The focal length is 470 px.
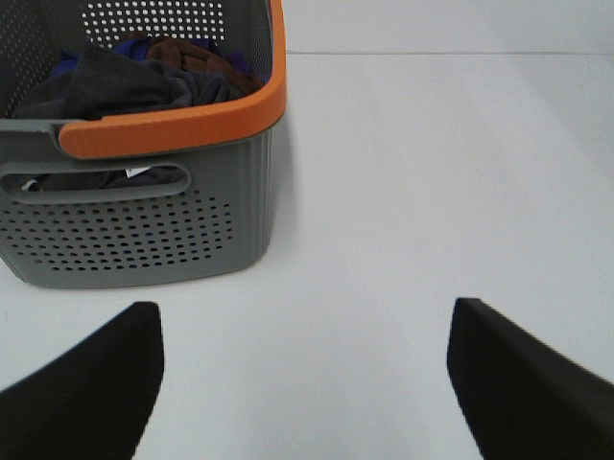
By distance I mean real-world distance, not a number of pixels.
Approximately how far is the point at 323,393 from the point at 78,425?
32.1 centimetres

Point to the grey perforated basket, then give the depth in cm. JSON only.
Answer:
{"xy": [181, 231], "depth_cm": 37.6}

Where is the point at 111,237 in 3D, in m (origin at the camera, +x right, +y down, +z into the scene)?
(-0.149, 0.022, 0.367)

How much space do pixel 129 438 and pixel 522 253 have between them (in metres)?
0.455

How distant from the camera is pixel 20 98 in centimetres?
49.4

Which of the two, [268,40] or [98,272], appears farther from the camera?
[268,40]

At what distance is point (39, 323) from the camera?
1.324ft

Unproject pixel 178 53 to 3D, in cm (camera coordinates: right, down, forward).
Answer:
(-14.8, -18.3, 55.8)

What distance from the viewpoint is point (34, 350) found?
0.387 meters

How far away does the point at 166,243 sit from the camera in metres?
0.384

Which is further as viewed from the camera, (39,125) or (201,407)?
(201,407)

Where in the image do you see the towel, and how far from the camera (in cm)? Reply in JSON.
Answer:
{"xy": [109, 84], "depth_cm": 41.1}

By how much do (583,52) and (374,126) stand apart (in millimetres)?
413

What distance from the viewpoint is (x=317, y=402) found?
370 mm

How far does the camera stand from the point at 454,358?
0.118m

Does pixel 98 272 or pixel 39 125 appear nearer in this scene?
pixel 39 125

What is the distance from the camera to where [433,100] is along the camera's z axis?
2.135 feet

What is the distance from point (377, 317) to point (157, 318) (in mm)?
330

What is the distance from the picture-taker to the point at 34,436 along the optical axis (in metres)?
0.065
